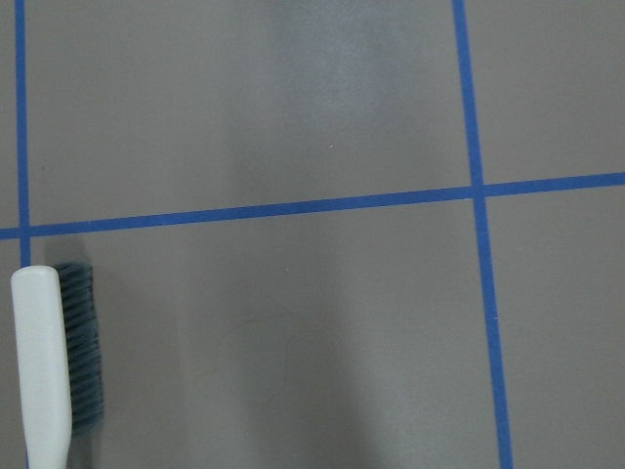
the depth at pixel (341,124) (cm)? 37.9 centimeters
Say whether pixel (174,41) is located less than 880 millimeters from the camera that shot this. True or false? true
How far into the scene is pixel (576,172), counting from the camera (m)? 0.358 meters
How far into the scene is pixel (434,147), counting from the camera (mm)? 370 millimeters
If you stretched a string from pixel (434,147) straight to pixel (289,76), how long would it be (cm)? 13.6 centimeters
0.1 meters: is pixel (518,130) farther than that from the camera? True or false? true
